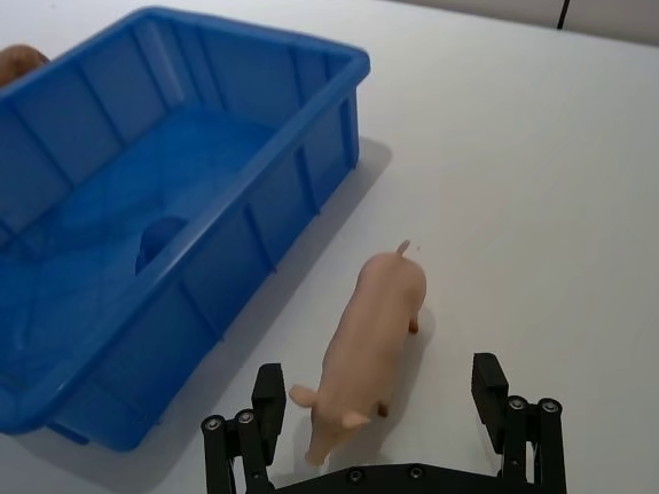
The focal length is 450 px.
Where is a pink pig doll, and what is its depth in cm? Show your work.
Location: (369, 327)
Opposite edges: (306, 456), (419, 265)
Span in pixels = sqrt((419 - 306)^2 + (456 - 265)^2) = 222 px
True span ≈ 8.8 cm
Distance = focal length * true span / span in pixels = 450 * 8.8 / 222 = 17.8 cm
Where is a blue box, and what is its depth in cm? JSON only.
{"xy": [345, 62], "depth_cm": 25.8}
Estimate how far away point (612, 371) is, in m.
0.21
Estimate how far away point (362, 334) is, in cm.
17.4
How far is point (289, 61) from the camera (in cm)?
27.7
